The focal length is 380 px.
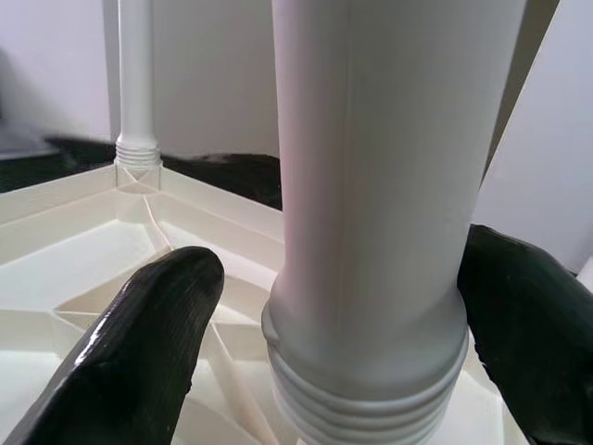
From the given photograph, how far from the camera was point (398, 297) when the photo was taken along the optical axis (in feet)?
0.23

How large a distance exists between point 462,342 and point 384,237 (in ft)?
0.12

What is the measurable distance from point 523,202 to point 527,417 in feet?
1.31

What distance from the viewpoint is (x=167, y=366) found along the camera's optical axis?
69 mm

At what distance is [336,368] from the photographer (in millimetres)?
76

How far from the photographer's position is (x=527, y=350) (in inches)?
2.62

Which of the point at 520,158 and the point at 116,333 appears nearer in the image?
the point at 116,333

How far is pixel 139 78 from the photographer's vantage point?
1.238ft

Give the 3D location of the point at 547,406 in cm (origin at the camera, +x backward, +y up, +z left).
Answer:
(-6.4, -3.2, -4.3)

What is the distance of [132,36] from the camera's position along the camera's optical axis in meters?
0.36

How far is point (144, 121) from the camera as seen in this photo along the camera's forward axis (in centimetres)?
38.8

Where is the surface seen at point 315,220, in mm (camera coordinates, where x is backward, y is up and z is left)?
(-67, 0, -3)

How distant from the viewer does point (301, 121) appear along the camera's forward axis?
0.06 meters

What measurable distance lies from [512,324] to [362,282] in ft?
0.10

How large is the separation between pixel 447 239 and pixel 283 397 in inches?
2.00

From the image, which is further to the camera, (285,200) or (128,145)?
(128,145)

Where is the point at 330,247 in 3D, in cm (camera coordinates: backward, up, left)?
(-6.8, -0.5, -0.6)

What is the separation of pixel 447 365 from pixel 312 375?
0.092ft

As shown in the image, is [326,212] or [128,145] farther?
[128,145]

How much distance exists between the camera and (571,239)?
0.39m

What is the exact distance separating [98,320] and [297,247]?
0.04 metres
